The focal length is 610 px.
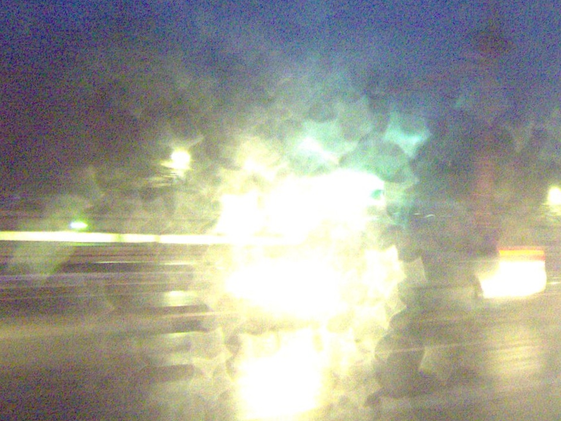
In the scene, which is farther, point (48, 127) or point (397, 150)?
point (48, 127)

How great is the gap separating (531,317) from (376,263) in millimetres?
2852

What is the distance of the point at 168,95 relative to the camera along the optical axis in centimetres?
2792

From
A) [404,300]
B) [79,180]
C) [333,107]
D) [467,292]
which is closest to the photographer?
[404,300]

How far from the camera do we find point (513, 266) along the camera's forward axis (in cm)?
891

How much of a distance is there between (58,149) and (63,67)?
470 centimetres

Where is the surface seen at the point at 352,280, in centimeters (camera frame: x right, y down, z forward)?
(93, 85, 761)

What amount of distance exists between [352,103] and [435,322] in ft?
79.3

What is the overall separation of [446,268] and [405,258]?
779mm

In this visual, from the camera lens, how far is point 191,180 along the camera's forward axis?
29.8 meters

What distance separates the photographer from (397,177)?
106 ft

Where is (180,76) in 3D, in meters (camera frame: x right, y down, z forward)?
(-4.43, -5.77, 27.64)

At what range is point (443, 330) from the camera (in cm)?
814

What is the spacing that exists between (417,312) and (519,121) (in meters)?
31.3

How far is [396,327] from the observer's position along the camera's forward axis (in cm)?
811

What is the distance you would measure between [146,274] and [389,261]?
6.67m

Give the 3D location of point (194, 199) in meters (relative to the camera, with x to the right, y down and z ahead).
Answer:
(-4.05, -0.49, 29.20)

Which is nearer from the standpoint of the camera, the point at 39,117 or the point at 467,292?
the point at 467,292

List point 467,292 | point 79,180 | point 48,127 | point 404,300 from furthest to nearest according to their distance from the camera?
point 79,180
point 48,127
point 467,292
point 404,300

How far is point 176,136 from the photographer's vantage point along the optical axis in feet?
97.3

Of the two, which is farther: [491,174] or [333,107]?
[333,107]

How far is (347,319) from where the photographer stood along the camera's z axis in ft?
24.8

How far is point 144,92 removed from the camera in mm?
28001
